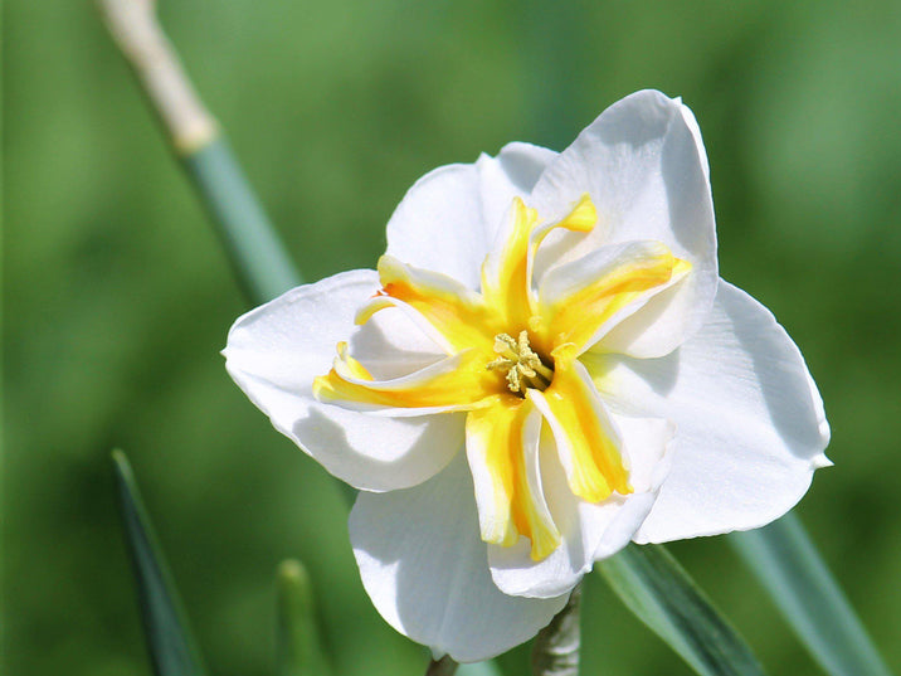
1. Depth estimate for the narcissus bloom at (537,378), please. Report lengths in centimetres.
Roughly 23.0 cm.
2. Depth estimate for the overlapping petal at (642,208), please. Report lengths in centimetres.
Roughly 22.9 cm.
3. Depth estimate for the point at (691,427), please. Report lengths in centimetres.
Roughly 22.6 cm.
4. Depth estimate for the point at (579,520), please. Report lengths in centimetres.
Roughly 22.1 cm.
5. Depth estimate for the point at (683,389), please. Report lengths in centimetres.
Roughly 22.9 cm.
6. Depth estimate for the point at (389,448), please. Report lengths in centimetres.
Roughly 22.5 cm.
